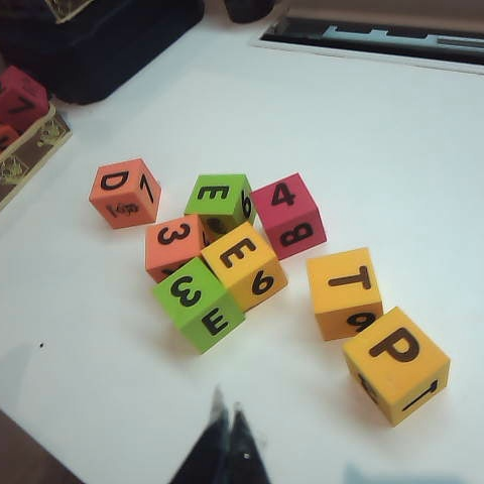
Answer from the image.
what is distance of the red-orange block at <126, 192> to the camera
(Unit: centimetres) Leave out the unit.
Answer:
47.0
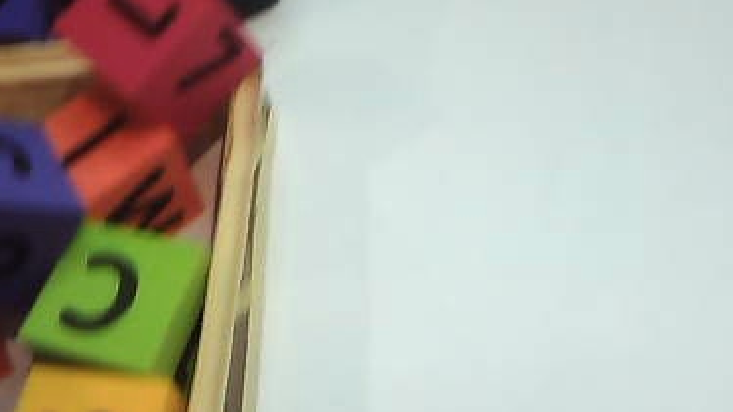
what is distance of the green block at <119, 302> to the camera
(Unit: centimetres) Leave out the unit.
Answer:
30.4
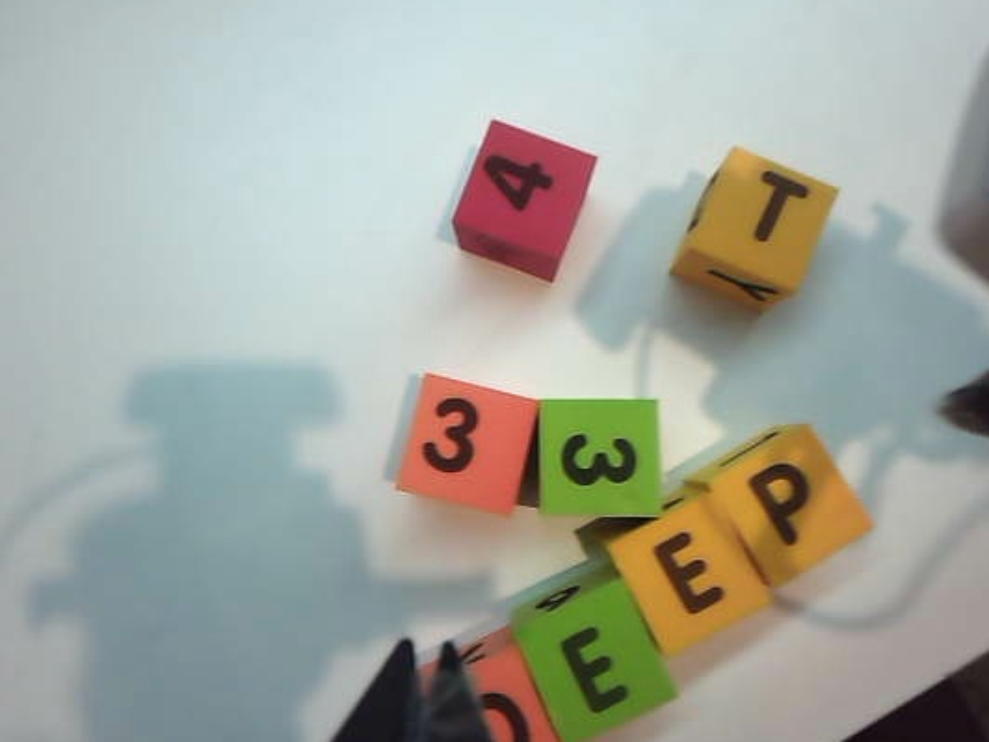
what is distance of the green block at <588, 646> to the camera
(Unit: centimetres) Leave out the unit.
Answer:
34.5
